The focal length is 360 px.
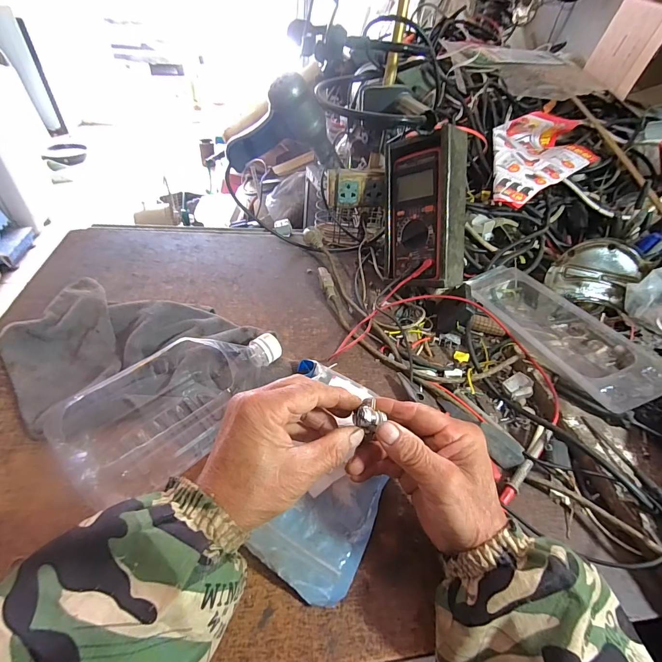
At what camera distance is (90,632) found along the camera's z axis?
0.18 metres

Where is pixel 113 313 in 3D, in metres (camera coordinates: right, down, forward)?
(-0.262, -0.021, 0.434)

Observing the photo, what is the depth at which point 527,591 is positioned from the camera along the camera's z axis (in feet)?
0.74

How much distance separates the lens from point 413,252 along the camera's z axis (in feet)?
1.75

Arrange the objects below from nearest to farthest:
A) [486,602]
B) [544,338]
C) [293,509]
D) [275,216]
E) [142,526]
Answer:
1. [142,526]
2. [486,602]
3. [293,509]
4. [544,338]
5. [275,216]

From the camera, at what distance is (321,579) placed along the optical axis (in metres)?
0.29

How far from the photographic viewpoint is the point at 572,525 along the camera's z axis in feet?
1.15

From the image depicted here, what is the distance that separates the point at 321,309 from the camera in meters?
0.54

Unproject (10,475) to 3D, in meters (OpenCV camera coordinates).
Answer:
(-0.284, 0.128, 0.321)

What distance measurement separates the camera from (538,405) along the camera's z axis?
443 mm

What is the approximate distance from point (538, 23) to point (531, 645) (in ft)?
5.32

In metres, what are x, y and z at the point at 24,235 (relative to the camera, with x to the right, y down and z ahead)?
(-1.620, -0.504, 1.910)

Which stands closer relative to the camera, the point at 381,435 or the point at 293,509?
the point at 381,435

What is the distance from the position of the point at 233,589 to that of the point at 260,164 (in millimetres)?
2125

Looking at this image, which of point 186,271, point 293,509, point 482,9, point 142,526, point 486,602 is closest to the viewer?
point 142,526

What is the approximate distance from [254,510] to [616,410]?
35.9 cm

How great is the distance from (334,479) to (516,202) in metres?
0.49

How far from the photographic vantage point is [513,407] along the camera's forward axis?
1.434 feet

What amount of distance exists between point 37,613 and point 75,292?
35.8 centimetres

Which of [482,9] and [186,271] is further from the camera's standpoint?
[482,9]

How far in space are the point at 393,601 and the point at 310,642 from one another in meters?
0.07

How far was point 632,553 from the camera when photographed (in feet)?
1.09

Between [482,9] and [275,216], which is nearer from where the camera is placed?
[482,9]
